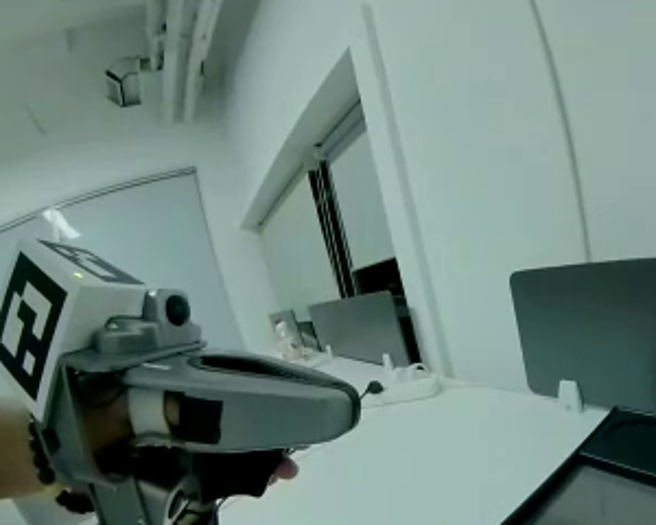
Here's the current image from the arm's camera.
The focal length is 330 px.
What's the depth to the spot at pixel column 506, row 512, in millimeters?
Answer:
263 millimeters
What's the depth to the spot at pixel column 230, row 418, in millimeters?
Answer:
138 millimeters
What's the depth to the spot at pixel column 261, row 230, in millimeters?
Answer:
2985 millimeters
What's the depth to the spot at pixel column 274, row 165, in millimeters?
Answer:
1925 millimeters
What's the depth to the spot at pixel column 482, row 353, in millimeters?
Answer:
745 millimeters
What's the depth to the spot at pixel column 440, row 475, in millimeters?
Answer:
387 millimeters
